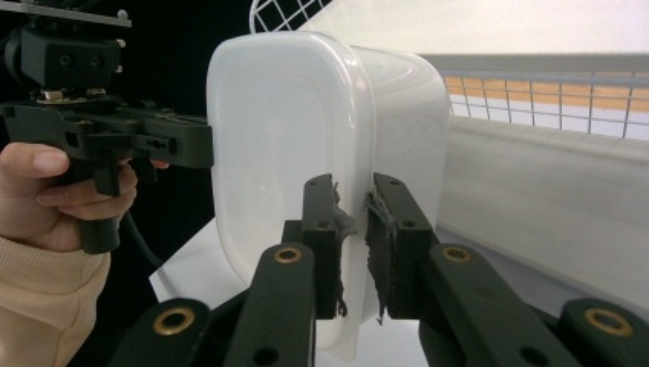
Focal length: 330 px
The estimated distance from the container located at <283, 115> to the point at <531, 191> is 275 mm.
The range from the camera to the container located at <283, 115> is 136 mm.
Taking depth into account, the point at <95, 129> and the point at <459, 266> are 199 mm apart.
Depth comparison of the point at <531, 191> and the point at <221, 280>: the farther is the point at <221, 280>.
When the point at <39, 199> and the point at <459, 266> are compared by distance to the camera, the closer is the point at <459, 266>.
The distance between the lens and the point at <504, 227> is 300 mm.
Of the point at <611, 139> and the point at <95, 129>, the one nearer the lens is the point at <95, 129>.
